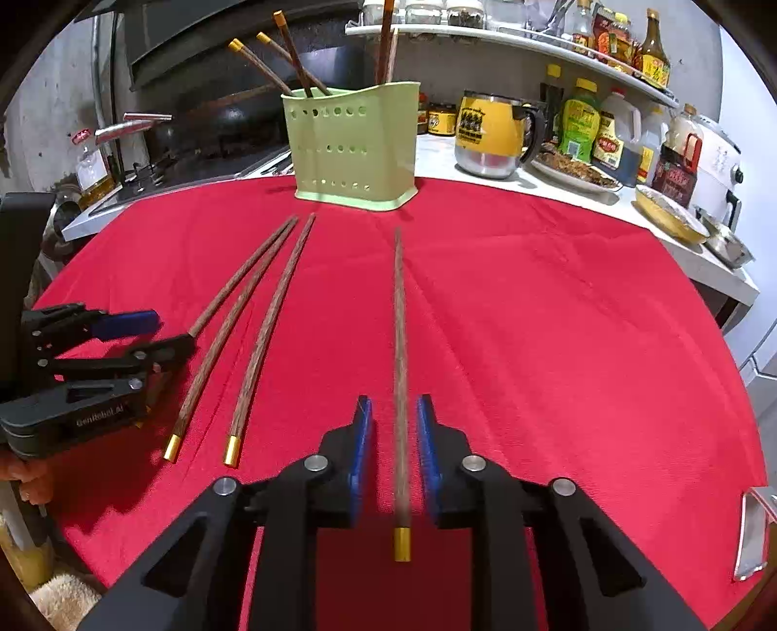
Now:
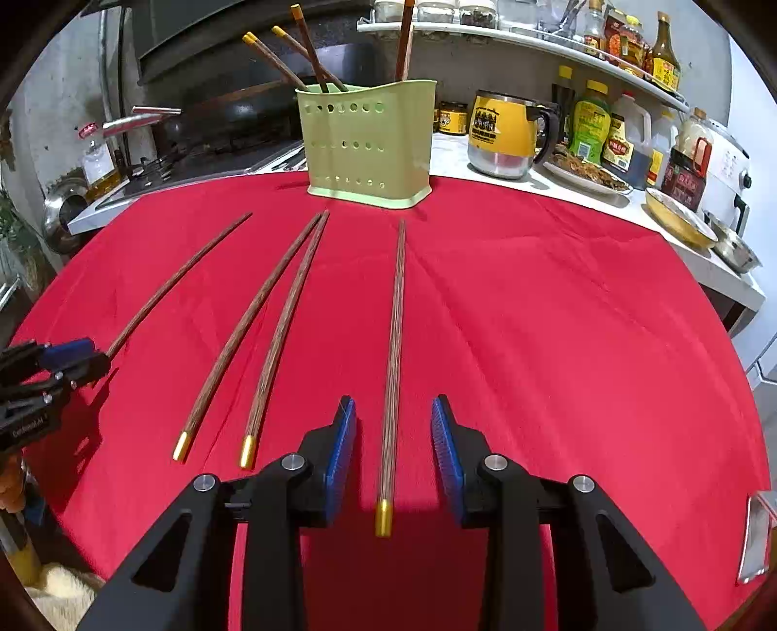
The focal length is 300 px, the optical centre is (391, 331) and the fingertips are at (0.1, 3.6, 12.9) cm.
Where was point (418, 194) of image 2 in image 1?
[403, 195]
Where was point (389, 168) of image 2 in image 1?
[374, 171]
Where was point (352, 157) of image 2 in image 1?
[337, 161]
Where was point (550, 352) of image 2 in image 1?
[534, 349]
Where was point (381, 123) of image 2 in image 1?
[365, 126]
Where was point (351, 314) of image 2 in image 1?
[334, 315]
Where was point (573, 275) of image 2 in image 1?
[557, 272]
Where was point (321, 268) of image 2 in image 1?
[306, 270]
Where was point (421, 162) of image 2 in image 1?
[405, 164]
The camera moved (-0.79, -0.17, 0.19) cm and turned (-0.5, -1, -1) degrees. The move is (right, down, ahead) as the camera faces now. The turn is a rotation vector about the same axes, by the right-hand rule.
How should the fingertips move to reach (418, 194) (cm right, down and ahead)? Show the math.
Same point in image 1: (403, 195)
Lens distortion: small
With the camera's turn undone = (403, 195) rotated by (0.5, 1, 1) degrees = (411, 192)
Disparity in x = 411 - 418 = -7 px, too small to triangulate
Depth by eye ≈ 30.1 cm
Right of the camera ≈ 2.9 cm
Down from the camera ≈ -14.9 cm
From the fingertips = (right, down, depth) - fingertips = (2.9, -14.9, 30.1) - (0.1, 3.6, 12.9) = (2.8, -18.5, 17.2) cm
Between the fingers? no
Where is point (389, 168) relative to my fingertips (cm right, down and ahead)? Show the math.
Same point in image 1: (374, 171)
Lens distortion: too large to triangulate
Depth by eye ≈ 26.2 cm
Right of the camera ≈ -0.2 cm
Down from the camera ≈ -15.9 cm
From the fingertips = (right, down, depth) - fingertips = (-0.2, -15.9, 26.2) - (0.1, 3.6, 12.9) = (-0.3, -19.5, 13.3) cm
Between the fingers? no
